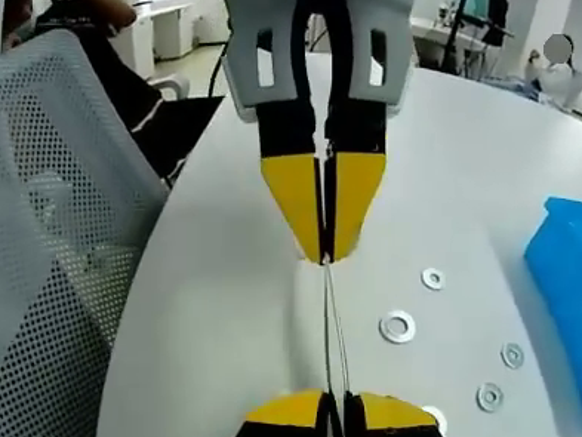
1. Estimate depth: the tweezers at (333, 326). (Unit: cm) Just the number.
15.2
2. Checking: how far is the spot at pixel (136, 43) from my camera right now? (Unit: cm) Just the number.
250.7
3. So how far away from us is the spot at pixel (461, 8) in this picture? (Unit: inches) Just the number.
49.8
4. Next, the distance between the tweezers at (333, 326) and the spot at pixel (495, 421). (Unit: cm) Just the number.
10.0
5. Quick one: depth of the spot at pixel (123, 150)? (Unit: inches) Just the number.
7.9
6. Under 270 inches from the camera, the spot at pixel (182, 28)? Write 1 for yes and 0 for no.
1
